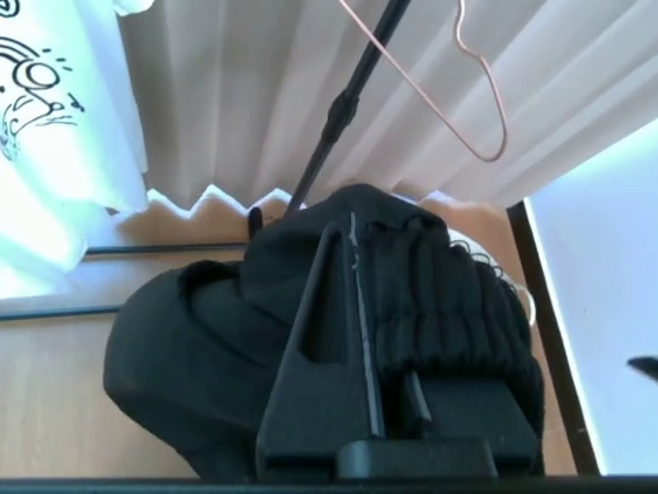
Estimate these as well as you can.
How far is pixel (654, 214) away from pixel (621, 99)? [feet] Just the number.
1.1
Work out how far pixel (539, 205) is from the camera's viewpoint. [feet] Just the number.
5.1
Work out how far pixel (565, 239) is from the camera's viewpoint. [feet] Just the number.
4.8
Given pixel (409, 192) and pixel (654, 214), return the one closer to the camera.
pixel (654, 214)
